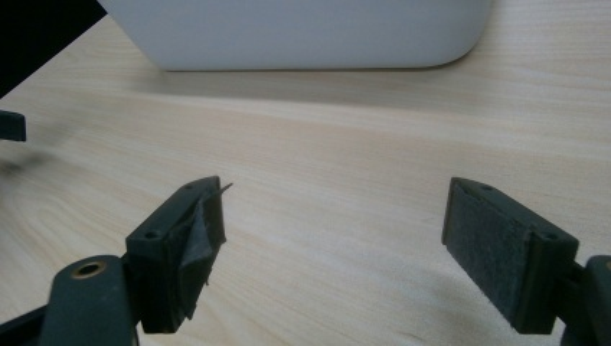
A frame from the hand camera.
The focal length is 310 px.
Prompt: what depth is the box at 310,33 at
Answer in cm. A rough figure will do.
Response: The camera is separated from the box at 310,33 by 20 cm.

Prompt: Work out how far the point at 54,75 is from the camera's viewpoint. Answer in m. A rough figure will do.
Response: The z-distance from the camera to the point at 54,75 is 0.40 m.

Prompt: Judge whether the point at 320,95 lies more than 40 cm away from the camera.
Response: No

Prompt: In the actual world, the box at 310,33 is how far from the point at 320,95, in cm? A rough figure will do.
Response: Measured in 3D, the distance from the box at 310,33 to the point at 320,95 is 4 cm.

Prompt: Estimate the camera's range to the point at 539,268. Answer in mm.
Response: The estimated depth of the point at 539,268 from the camera is 63 mm.

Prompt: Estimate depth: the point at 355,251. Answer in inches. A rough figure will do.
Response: The point at 355,251 lies at roughly 6 in from the camera.

